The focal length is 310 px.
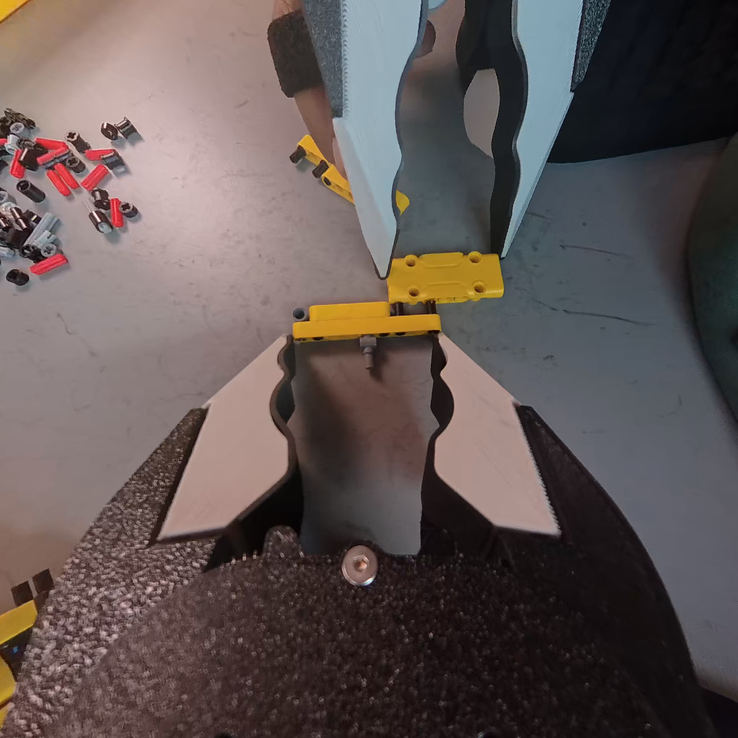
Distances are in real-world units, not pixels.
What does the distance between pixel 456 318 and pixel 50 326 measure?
0.667 feet

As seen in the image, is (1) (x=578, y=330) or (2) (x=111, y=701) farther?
(1) (x=578, y=330)

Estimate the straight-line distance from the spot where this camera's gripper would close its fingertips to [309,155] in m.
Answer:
0.11

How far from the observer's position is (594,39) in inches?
4.24

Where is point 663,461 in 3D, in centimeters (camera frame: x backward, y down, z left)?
(-14.1, 4.2, -13.5)

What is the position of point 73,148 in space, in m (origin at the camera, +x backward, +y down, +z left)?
(-0.177, -0.126, 0.169)

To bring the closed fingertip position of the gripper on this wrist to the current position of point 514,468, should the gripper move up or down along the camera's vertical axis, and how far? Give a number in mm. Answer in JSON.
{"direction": "down", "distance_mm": 38}

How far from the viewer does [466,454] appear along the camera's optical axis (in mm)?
78

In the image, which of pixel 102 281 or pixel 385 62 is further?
pixel 102 281

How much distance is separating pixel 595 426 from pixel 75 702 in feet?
0.59

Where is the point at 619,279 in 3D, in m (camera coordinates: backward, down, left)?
(-0.161, -0.047, -0.130)

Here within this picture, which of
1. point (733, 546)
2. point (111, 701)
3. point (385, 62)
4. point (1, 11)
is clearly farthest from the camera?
point (1, 11)

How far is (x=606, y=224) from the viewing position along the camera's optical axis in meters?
0.17

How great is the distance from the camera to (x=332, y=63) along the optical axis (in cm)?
9.8

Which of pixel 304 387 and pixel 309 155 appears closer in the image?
pixel 304 387

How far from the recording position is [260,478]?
71 mm

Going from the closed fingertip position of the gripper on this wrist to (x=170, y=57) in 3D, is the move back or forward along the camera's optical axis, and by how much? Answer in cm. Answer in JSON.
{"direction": "forward", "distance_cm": 3.9}

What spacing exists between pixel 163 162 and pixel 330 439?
0.597 ft

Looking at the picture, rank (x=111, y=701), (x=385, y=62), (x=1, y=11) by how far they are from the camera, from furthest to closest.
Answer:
(x=1, y=11) → (x=385, y=62) → (x=111, y=701)

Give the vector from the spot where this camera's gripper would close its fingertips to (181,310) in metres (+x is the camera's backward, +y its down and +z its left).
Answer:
(-0.004, -0.015, 0.095)

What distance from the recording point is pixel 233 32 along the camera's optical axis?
7.74 inches

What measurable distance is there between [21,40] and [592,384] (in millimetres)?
391

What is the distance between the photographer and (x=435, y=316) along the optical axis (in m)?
0.15

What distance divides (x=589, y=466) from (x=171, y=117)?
11.53 inches

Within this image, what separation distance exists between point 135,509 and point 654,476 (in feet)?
0.64

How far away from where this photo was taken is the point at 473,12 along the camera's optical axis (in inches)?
4.76

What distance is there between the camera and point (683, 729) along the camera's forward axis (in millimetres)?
40
